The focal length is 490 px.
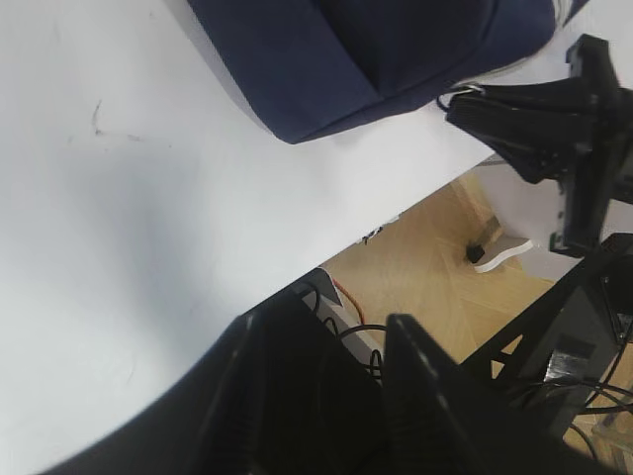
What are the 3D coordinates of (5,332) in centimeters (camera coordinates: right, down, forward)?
(-17.3, 6.2, 27.2)

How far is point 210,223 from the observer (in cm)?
32.5

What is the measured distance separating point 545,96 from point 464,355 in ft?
4.305

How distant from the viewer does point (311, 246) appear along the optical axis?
0.361 meters

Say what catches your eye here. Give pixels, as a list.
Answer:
- small metal ring (465, 89)

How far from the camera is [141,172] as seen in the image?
0.996 feet

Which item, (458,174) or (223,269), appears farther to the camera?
(458,174)

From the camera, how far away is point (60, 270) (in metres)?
0.284

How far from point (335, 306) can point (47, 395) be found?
78.1 centimetres

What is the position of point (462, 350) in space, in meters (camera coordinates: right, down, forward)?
(0.437, 0.388, 1.472)

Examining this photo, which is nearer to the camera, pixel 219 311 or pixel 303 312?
pixel 219 311

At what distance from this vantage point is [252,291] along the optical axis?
1.118 ft

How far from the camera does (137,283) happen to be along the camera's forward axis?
0.305m

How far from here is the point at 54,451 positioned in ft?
0.940

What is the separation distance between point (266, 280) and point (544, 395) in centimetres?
38.9

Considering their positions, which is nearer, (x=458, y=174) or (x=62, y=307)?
(x=62, y=307)

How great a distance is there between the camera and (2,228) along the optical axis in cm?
27.0

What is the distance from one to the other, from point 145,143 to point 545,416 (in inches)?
20.40
